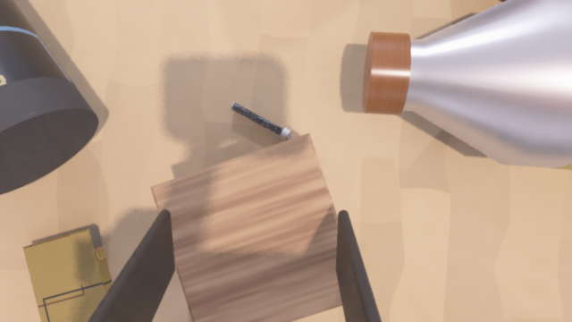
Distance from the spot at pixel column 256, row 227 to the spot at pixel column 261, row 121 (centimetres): 6.5
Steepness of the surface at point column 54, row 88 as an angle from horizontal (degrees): 70
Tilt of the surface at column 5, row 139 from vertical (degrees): 0
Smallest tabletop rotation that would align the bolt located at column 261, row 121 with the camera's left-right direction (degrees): 29
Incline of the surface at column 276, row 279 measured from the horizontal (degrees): 0
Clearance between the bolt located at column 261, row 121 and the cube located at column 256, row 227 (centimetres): 0.5
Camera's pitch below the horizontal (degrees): 85
